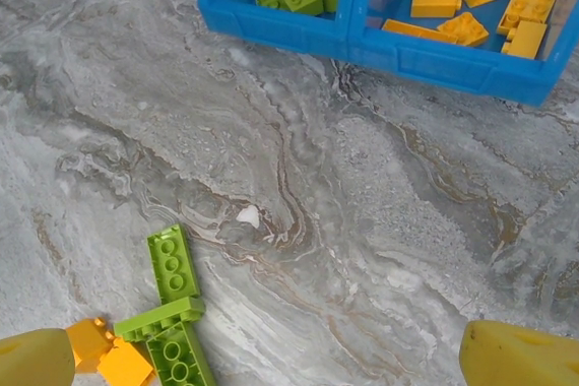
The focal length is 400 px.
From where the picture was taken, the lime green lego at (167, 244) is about 0.34 m away.
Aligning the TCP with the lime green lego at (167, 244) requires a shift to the left.
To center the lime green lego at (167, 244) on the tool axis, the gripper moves 0.08 m to the left and 0.11 m down.
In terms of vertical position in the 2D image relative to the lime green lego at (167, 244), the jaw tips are further down.
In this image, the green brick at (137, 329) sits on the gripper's left.
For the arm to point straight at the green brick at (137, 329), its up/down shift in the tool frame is 0.15 m down.
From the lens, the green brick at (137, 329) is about 0.30 m away.
